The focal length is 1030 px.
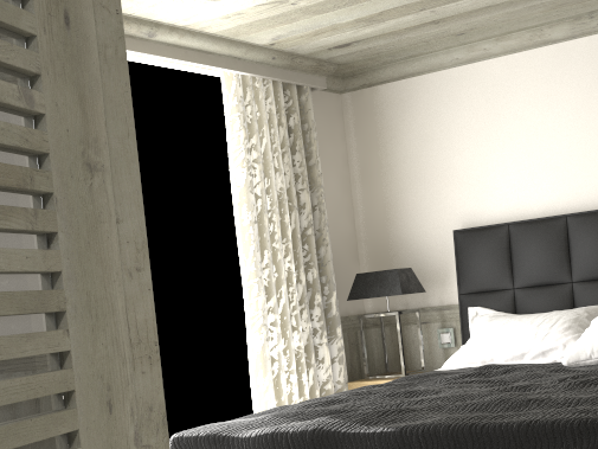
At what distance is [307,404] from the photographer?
468 centimetres

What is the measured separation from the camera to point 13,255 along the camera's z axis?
1.65 m

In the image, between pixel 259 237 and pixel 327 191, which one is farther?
pixel 327 191

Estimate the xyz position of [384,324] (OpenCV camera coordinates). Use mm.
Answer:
(571, 665, 6885)

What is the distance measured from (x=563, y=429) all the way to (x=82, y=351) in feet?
6.37

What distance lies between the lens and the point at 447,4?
5638 mm

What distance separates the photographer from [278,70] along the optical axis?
21.3ft

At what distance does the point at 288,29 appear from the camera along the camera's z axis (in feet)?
19.3

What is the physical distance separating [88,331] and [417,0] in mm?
4066

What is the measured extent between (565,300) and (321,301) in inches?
60.5

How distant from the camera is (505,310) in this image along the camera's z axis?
6.39 meters

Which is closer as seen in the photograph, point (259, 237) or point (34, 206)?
point (34, 206)

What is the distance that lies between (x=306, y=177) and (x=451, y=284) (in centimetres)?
120

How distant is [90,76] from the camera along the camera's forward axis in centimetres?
197

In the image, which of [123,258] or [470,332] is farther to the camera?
[470,332]

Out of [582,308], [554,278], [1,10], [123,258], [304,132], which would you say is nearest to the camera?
[1,10]

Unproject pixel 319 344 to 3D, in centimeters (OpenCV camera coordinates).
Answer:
(13, 76, 656)

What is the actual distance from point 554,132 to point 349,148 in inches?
61.3

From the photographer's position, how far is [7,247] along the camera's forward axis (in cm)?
168

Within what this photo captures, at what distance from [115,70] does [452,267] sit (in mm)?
4959

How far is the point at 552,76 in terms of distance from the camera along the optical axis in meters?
6.36

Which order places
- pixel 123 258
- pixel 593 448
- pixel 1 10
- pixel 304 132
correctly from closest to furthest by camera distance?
pixel 1 10 → pixel 123 258 → pixel 593 448 → pixel 304 132

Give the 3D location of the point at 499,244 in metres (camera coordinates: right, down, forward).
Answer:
(1.26, 0.13, 6.45)
